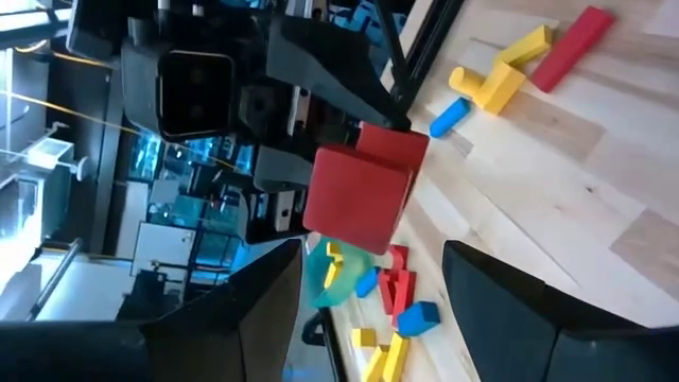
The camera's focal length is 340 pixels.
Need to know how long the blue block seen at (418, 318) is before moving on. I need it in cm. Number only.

6.6

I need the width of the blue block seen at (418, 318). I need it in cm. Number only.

4.1

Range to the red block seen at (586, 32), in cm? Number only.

35.9

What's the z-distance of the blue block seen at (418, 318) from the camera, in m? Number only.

0.473

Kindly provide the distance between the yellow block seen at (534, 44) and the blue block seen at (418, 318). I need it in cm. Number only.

38.2

